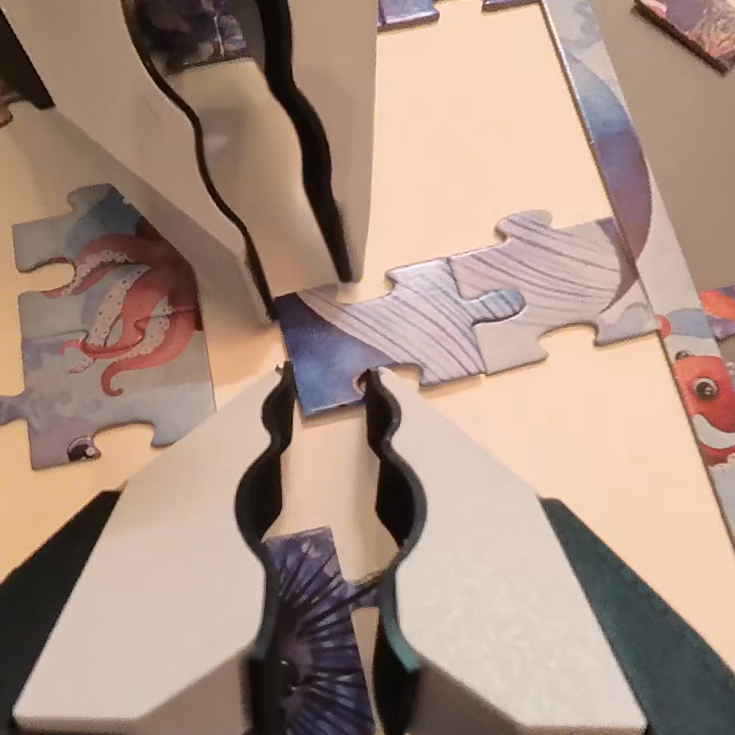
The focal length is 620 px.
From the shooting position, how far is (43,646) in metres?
0.07

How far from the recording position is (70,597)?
0.07m

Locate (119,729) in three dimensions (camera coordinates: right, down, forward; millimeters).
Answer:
(-25, 37, 58)

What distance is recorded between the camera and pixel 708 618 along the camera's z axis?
14.7 centimetres

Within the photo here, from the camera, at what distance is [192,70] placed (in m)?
0.18

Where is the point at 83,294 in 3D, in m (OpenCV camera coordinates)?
(-0.076, -0.018, 0.162)

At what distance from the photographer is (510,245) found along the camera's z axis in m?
0.17

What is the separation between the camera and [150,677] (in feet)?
0.21

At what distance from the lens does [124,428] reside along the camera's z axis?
6.00 inches

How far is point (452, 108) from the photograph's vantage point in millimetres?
186

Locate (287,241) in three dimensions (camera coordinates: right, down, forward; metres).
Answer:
(-0.023, -0.033, 0.170)

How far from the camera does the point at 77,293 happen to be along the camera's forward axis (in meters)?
0.16
